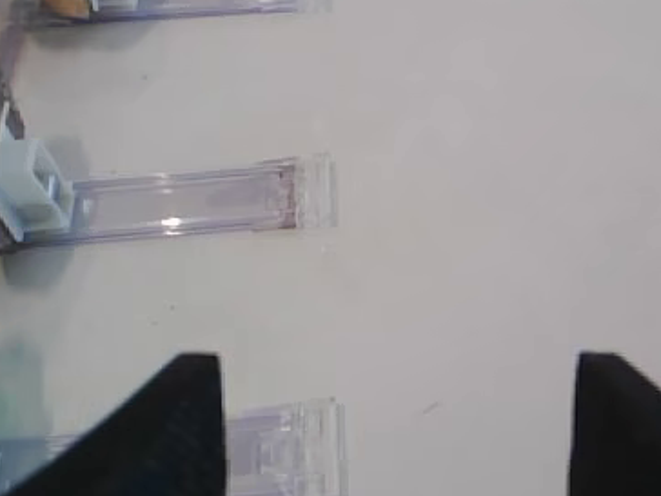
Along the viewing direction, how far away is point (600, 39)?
roughly 419 mm
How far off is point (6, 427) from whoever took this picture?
roughly 325 mm
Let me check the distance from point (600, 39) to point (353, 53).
roughly 120 mm
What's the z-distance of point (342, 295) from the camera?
roughly 343 mm
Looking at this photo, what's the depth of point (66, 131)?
roughly 400 mm
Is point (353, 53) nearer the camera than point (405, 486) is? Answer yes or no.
no
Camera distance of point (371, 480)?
roughly 304 mm
